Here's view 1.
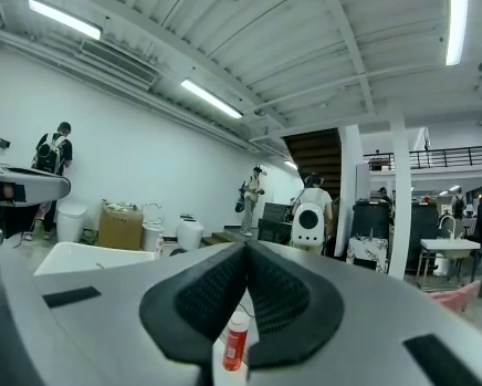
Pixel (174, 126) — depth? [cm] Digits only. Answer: 324
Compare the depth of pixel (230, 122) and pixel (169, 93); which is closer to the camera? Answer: pixel (169, 93)
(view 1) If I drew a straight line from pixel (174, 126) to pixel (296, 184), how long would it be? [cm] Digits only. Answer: 468
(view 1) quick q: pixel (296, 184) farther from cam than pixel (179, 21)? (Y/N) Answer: Y
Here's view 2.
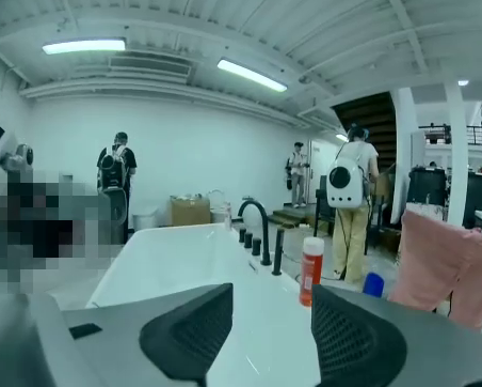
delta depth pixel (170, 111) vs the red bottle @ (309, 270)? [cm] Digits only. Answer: 260
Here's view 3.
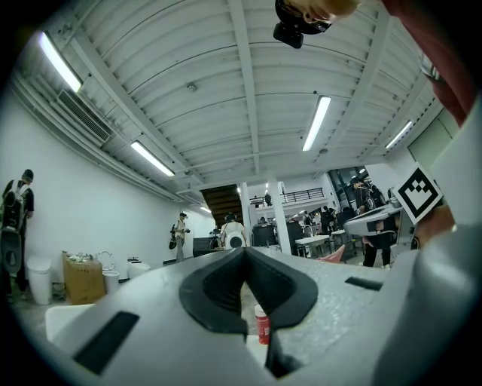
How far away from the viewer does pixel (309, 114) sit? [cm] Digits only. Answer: 166
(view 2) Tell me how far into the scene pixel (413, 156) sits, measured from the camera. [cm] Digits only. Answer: 208
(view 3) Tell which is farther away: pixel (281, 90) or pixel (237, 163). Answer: pixel (237, 163)
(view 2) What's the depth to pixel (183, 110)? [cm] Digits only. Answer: 308
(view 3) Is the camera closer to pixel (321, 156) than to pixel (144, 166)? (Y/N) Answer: N
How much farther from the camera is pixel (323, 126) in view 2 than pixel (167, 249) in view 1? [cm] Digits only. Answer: 78
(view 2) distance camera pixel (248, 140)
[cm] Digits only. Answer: 376
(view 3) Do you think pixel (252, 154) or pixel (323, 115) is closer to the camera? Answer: pixel (323, 115)
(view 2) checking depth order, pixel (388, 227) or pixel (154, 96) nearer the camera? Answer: pixel (388, 227)
